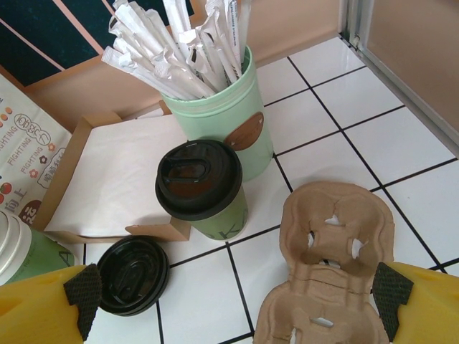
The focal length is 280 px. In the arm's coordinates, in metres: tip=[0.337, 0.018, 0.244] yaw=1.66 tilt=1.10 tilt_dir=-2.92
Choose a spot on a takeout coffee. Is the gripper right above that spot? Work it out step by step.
Takeout coffee: pixel (201, 186)
Spot straight below the gripper: (296, 343)
Offset right in the picture: about -0.058 m
Offset up in the picture: about 0.117 m
Picture right, in the arm's axes = (cos(yaw), sin(yaw)) = (cos(1.66), sin(1.66)) = (-0.089, 0.996)
Picture up, in the arm's axes = (-sin(yaw), cos(yaw)) = (-0.996, -0.089)
Move = offset right * picture right + offset up * picture up = -0.058 * (-0.089, 0.996) + 0.117 * (-0.996, -0.089) = (-0.111, -0.068) m
New position = tip + move = (0.337, 0.018) + (-0.111, -0.068) = (0.226, -0.050) m
Distance to move = sqrt((-0.111)^2 + (-0.068)^2) = 0.130 m
Lined up (within 0.02 m)? 0.130 >= 0.02, so no
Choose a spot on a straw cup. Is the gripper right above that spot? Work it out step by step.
Straw cup: pixel (216, 107)
Spot straight below the gripper: (296, 343)
Offset right in the picture: about -0.037 m
Offset up in the picture: about 0.189 m
Picture right, in the arm's axes = (cos(yaw), sin(yaw)) = (cos(1.66), sin(1.66)) = (-0.089, 0.996)
Picture up, in the arm's axes = (-sin(yaw), cos(yaw)) = (-0.996, -0.089)
Move = offset right * picture right + offset up * picture up = -0.037 * (-0.089, 0.996) + 0.189 * (-0.996, -0.089) = (-0.185, -0.054) m
New position = tip + move = (0.337, 0.018) + (-0.185, -0.054) = (0.152, -0.036) m
Distance to move = sqrt((-0.185)^2 + (-0.054)^2) = 0.193 m
Lined up (within 0.02 m)? 0.193 >= 0.02, so no
